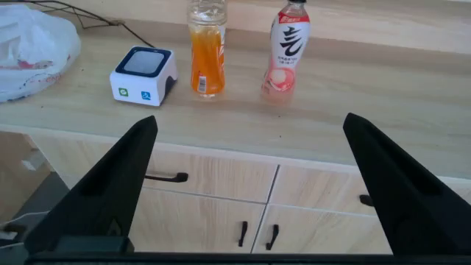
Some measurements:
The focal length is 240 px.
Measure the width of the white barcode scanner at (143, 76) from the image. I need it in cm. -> 12 cm
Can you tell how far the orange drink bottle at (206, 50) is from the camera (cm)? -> 42 cm
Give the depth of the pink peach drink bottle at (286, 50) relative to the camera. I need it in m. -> 0.41 m
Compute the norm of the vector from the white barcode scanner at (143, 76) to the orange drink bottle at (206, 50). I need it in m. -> 0.13 m
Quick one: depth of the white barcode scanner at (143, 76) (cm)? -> 44 cm
